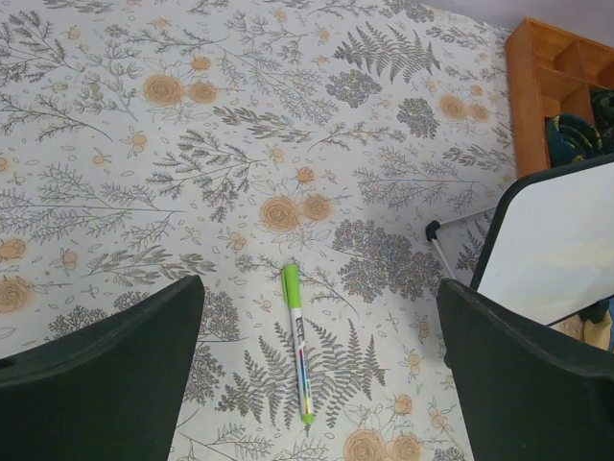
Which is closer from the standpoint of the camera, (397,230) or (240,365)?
(240,365)

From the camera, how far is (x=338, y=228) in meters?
0.434

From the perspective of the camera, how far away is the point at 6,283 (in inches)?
13.59

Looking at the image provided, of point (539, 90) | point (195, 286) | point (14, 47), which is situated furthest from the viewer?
point (539, 90)

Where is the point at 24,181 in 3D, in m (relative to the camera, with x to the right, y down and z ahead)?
(-0.251, -0.044, 0.377)

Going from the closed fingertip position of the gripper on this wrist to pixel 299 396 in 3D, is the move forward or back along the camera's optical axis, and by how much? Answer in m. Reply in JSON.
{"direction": "forward", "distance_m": 0.214}

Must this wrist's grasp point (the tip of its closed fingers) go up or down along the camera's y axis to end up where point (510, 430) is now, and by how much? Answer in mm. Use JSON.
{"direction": "down", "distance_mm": 25}

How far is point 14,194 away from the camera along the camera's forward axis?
37.1 centimetres

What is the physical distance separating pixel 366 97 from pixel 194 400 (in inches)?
15.13

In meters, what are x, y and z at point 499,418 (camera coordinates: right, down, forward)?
(0.046, 0.045, 0.095)

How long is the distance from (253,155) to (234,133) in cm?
3.2

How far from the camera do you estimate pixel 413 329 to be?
0.414 m

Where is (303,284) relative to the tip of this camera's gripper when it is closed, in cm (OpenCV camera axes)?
(-0.8, 3.3, 25.5)

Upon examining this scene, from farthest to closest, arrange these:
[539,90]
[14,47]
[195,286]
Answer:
[539,90] → [14,47] → [195,286]

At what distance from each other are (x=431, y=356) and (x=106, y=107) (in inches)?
16.19

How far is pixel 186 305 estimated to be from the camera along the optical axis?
13.2 centimetres

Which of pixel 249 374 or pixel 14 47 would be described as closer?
pixel 249 374

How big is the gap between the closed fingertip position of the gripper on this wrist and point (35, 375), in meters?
0.095

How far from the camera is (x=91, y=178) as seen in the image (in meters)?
0.392

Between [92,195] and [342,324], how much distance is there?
262 mm

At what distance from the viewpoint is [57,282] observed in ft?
1.163

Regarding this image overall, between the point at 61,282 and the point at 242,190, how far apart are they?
178 millimetres

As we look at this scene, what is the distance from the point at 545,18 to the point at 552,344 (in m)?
0.704

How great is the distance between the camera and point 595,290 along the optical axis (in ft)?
1.375

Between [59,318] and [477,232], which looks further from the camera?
[477,232]

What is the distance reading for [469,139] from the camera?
52.5cm

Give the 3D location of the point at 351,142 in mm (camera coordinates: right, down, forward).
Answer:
(52, -102, 478)
